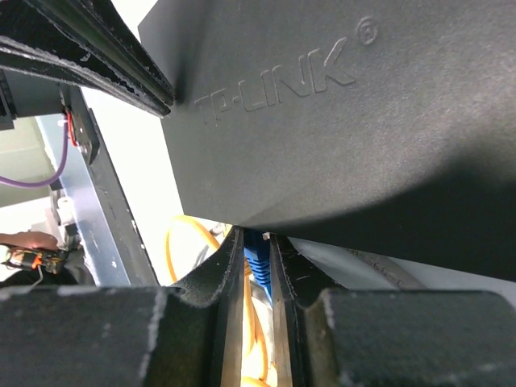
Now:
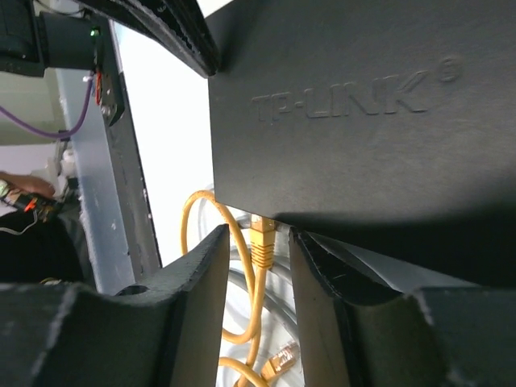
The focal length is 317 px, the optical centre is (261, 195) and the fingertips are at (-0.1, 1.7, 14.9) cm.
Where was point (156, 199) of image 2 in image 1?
[143, 228]
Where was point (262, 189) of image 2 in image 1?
[220, 194]
